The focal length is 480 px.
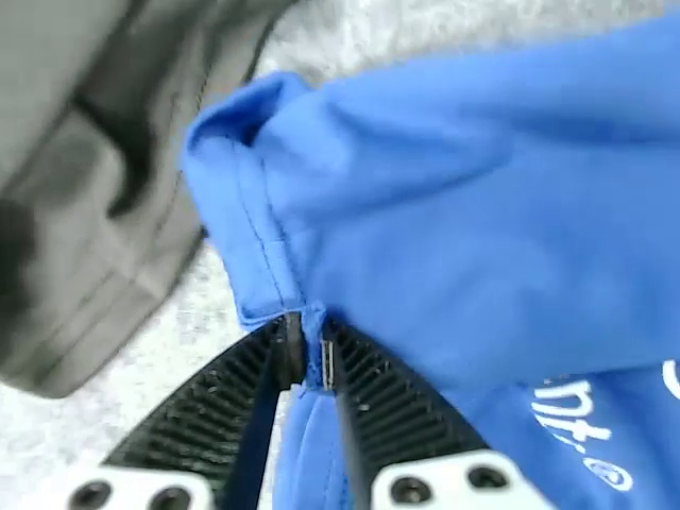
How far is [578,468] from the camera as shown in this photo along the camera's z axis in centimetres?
13.2

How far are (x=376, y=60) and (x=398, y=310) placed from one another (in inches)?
2.90

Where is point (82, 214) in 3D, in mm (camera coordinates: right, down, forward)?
(-73, -10, 146)

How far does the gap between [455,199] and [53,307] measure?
12.2 centimetres

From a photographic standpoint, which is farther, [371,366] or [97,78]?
[97,78]

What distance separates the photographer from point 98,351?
150 millimetres

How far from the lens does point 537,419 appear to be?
0.439 feet

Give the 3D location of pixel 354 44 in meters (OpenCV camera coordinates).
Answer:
(0.008, -0.060, 0.142)

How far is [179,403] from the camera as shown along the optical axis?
9.3cm

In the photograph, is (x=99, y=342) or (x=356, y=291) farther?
(x=99, y=342)

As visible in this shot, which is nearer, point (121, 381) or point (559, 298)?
point (559, 298)

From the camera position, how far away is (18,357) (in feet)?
0.46

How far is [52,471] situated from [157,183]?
4.21 inches

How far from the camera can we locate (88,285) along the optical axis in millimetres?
146

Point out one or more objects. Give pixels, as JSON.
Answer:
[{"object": "blue shirt", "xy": [466, 234]}]

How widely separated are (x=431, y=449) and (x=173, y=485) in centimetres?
4.1

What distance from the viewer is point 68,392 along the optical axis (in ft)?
0.49

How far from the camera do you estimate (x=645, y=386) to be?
5.08 inches
